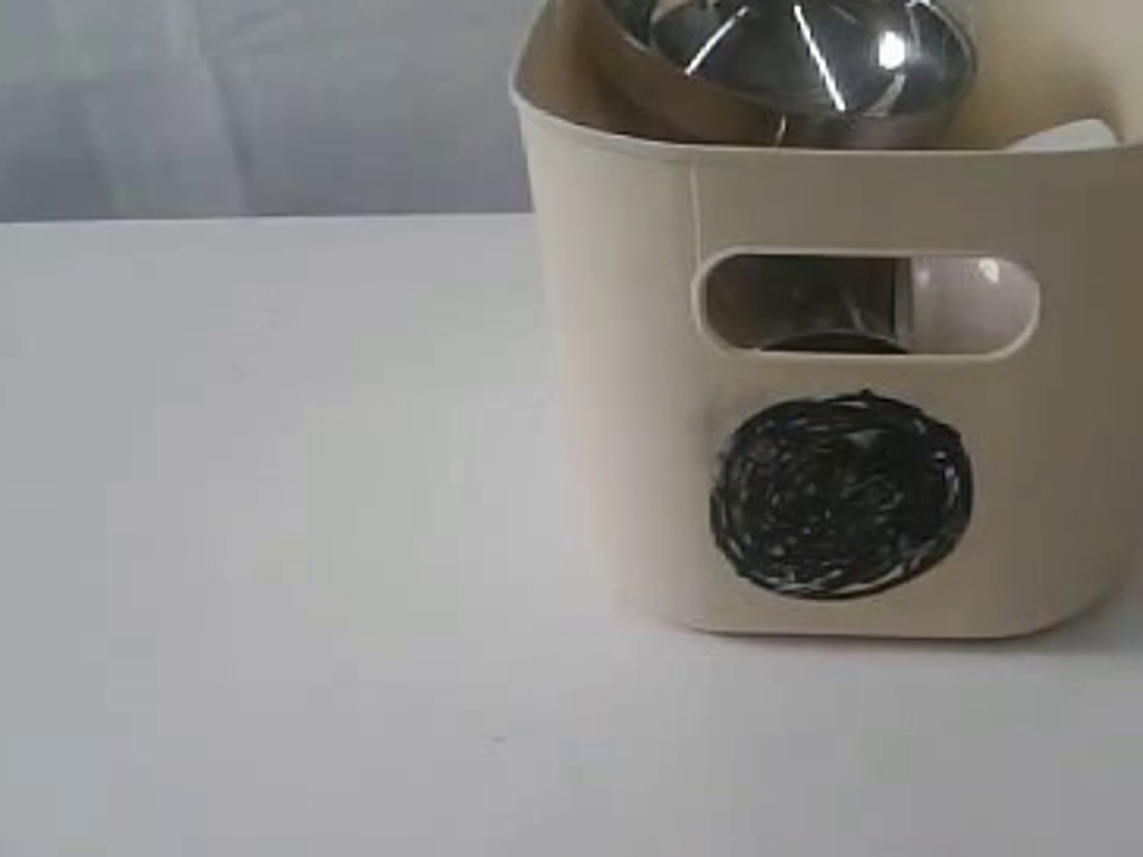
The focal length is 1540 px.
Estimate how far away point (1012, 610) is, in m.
0.420
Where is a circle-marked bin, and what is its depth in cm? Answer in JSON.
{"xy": [943, 494], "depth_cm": 39.0}
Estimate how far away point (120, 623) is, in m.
0.439
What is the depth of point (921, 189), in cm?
33.6
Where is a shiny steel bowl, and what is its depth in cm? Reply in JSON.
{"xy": [742, 39], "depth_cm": 48.3}
